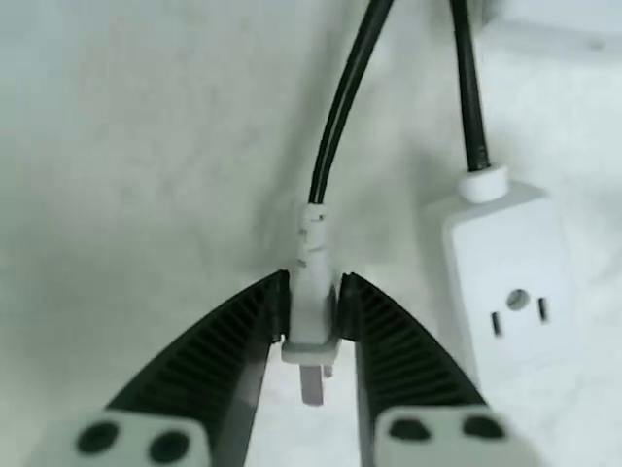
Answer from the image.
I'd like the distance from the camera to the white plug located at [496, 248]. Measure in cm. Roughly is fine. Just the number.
11
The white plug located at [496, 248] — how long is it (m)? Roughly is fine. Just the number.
0.05
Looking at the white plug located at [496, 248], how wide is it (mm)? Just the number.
36
